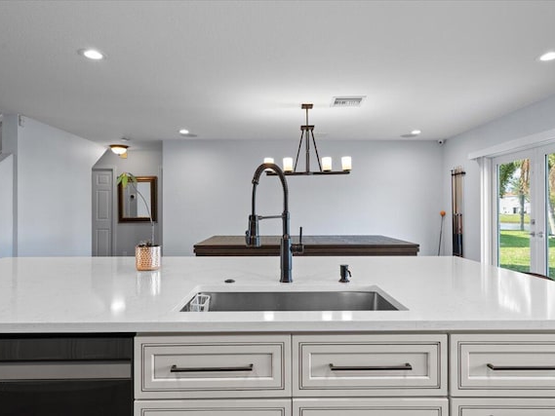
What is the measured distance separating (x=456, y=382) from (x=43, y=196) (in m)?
5.58

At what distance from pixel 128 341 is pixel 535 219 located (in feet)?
15.3

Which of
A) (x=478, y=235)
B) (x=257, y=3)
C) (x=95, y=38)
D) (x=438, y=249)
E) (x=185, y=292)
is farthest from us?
(x=438, y=249)

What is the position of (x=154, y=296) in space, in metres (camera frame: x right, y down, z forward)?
(-0.39, 0.28, 1.17)

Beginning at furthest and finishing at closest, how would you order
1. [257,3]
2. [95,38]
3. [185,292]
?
1. [95,38]
2. [257,3]
3. [185,292]

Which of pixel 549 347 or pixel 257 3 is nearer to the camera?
pixel 549 347

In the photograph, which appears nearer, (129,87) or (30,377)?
(30,377)

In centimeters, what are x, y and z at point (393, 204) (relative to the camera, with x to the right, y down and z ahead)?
(197, -7, 624)

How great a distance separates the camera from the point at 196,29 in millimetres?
2336

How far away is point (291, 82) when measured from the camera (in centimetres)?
329

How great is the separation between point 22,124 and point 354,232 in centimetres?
495

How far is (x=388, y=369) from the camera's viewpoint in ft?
2.98

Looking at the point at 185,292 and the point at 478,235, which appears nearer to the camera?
the point at 185,292

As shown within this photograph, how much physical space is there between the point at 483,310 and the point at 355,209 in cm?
531

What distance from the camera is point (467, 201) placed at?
5.48 metres

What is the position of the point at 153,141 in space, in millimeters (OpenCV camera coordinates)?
(-2119, -1136, 6364)

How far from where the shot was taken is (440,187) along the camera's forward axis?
628cm

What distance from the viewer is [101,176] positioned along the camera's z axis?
7.54 metres

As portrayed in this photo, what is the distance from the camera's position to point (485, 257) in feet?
16.7

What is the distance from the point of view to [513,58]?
2.78 m

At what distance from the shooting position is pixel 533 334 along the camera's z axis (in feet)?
2.96

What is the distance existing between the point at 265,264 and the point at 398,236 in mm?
4870

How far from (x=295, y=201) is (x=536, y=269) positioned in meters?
3.45
